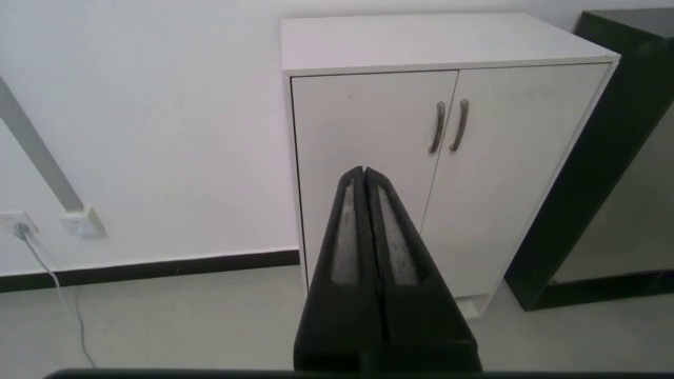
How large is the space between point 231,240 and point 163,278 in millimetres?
261

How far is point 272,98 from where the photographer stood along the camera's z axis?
0.748 meters

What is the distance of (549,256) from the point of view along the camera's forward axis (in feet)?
2.848

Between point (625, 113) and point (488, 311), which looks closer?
point (625, 113)

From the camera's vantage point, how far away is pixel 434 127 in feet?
1.747

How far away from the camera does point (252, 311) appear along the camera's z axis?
3.270 ft

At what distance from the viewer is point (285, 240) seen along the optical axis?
1.045 metres

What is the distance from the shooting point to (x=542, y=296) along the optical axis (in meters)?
0.969

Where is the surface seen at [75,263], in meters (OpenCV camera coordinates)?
(-0.755, 0.205, 0.992)

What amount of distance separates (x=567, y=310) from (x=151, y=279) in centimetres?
126.3

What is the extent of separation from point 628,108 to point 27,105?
1.162 metres

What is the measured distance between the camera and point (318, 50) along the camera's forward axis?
1.620 ft

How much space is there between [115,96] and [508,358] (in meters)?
1.139

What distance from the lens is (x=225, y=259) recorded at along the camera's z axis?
104.8 centimetres

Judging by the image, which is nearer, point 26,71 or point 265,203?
point 26,71

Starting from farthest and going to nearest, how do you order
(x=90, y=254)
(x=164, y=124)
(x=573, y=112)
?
1. (x=90, y=254)
2. (x=164, y=124)
3. (x=573, y=112)

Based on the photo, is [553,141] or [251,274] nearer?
[553,141]

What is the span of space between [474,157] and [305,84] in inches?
12.45

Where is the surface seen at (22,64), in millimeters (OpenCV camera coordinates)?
(-584, -239, 641)

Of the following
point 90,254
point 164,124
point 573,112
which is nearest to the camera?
point 573,112

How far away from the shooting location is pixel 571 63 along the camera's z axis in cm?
49.9

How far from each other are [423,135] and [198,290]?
2.744 ft

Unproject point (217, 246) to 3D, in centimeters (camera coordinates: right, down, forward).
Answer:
(-35.2, 15.9, 102.3)
